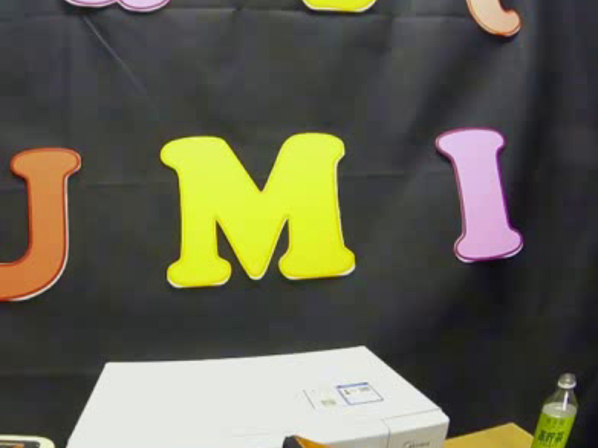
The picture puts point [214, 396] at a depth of 52 centimeters.
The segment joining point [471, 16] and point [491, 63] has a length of 13 centimeters.
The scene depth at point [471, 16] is 97 centimeters.
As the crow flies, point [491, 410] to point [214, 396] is 71 centimeters.
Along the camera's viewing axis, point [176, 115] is 81 centimeters out.
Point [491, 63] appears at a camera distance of 97 centimeters.
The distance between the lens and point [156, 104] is 79 centimeters.
